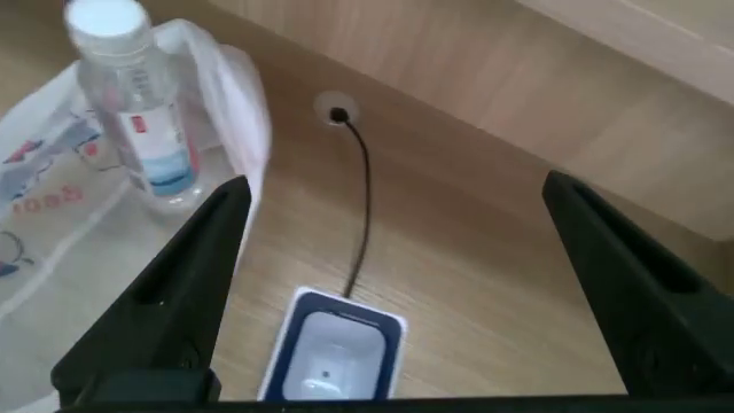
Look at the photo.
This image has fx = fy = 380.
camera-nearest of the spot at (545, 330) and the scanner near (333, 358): scanner near (333, 358)
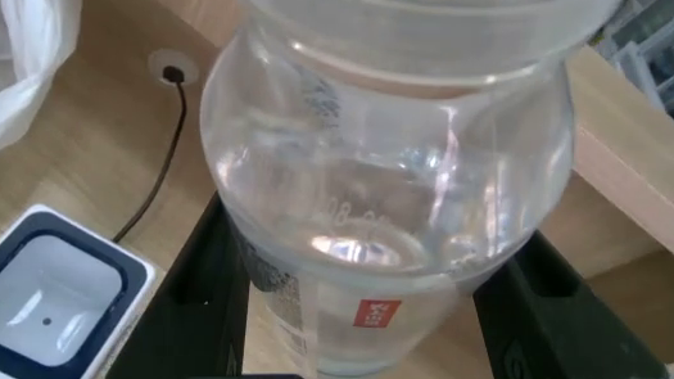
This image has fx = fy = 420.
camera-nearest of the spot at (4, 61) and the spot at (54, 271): spot at (54, 271)
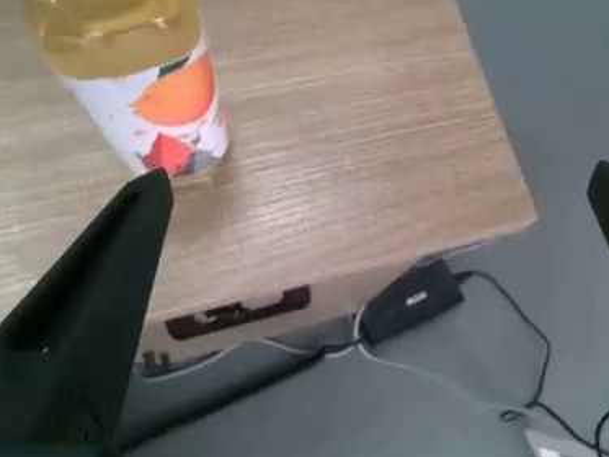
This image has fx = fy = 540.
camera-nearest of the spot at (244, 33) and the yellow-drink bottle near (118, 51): yellow-drink bottle near (118, 51)
